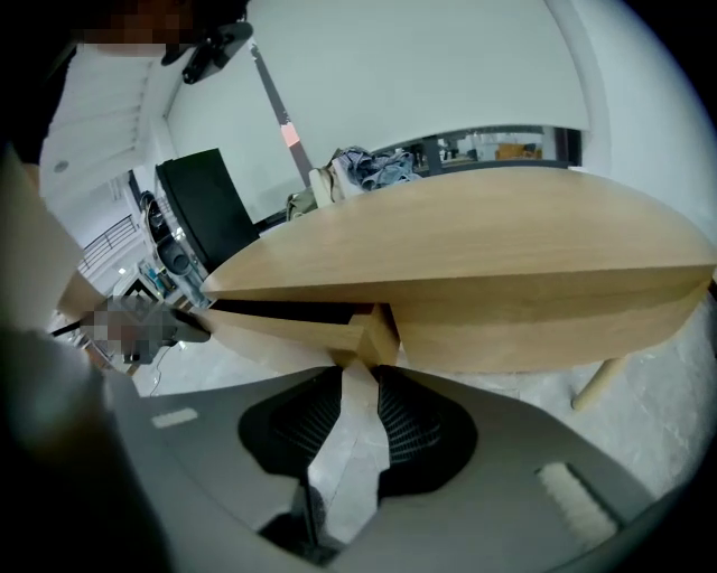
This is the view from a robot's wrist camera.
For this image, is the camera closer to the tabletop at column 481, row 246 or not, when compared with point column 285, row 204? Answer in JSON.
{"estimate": true}
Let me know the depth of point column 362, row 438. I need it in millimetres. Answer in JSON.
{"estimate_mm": 343}
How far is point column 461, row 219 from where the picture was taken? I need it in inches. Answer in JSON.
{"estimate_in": 4.5}
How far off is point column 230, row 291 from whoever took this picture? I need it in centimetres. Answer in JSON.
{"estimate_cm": 14.8}
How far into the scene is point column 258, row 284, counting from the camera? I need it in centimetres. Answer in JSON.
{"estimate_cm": 13.4}
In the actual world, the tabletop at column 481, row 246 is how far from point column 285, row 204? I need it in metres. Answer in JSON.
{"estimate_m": 1.453}
